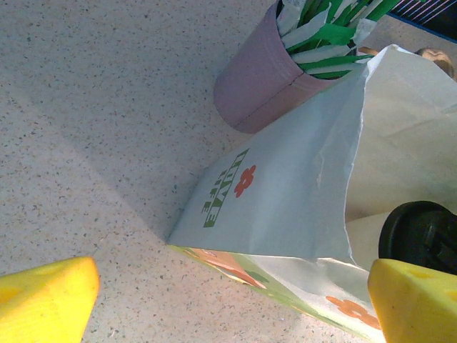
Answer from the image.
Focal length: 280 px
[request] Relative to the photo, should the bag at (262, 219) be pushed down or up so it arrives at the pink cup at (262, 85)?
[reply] up
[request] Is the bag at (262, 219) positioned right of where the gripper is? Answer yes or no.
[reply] yes
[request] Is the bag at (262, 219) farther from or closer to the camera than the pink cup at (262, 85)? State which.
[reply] closer
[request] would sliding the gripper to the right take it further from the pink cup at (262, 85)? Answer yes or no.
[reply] no
